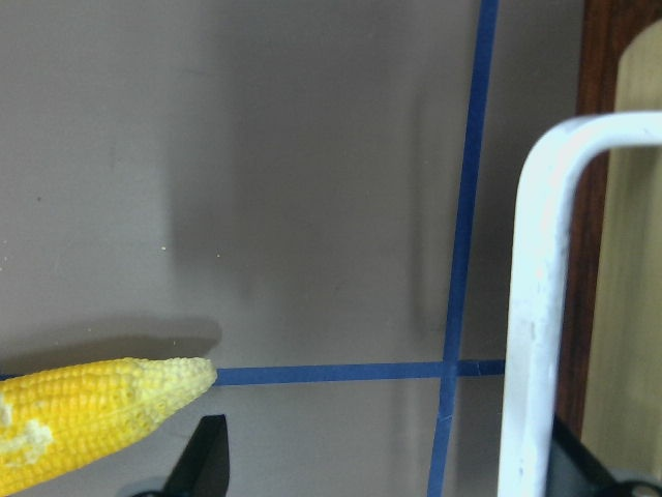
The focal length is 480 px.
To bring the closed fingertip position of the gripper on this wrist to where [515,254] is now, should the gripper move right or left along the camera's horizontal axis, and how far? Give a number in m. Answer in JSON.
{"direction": "right", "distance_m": 0.036}

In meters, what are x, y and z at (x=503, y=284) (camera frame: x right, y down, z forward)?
(0.098, 0.020, 0.277)

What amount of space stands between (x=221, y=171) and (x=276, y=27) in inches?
2.85

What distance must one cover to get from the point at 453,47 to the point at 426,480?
9.86 inches

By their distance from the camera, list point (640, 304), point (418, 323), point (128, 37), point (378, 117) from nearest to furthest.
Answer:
point (640, 304), point (128, 37), point (378, 117), point (418, 323)

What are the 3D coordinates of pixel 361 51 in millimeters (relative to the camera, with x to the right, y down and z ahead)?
(14, -98, 235)

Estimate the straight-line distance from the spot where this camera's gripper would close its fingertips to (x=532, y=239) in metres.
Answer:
0.081

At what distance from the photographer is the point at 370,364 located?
0.271m

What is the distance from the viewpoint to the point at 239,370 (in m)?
0.257

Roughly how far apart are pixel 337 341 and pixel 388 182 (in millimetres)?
90

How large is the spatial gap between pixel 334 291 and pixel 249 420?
86 mm

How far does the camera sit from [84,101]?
0.710 ft

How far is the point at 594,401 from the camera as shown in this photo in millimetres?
198

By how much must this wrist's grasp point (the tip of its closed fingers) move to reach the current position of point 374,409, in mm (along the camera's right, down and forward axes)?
(11, 35, 117)

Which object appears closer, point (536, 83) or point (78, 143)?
point (78, 143)

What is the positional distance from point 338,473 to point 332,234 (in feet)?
0.468

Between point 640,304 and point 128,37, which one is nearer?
point 640,304

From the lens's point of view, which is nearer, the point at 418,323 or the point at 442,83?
the point at 442,83

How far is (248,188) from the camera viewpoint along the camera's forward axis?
23.8cm

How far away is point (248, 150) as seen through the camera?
0.234 meters

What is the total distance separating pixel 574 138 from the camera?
117mm

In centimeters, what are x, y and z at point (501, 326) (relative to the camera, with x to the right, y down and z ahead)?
(9.9, 4.5, 28.3)

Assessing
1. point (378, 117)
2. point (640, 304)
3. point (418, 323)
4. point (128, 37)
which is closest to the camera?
point (640, 304)

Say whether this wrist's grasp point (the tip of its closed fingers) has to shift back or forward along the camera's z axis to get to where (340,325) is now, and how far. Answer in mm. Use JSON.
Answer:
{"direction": "forward", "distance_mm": 102}

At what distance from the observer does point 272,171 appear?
0.239 meters

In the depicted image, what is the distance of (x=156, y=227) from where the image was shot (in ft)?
0.766

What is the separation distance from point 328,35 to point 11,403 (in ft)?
0.711
